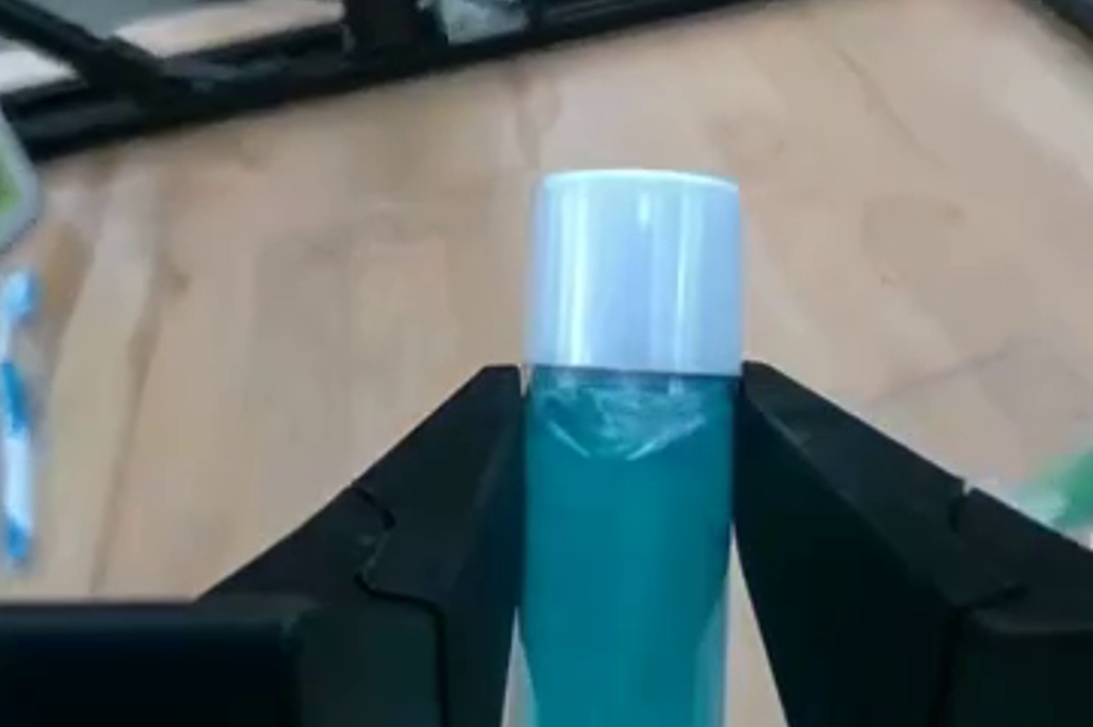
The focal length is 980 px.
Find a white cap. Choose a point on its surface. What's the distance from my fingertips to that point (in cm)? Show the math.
Where the fingertips would meet: at (620, 401), depth ~ 10.9 cm
White cap: at (637, 228), depth ~ 9.6 cm
Ahead = object depth - fingertip depth = 9.6 - 10.9 = -1.3 cm
Right of the fingertips ~ 0.0 cm
Down from the fingertips ~ -1.9 cm
Distance = sqrt(ahead**2 + right**2 + down**2) = sqrt((-1.3)**2 + 0.0**2 + (-1.9)**2) = 2.3 cm
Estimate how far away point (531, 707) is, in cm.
9.5
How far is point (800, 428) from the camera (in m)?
0.086
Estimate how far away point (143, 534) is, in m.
0.365
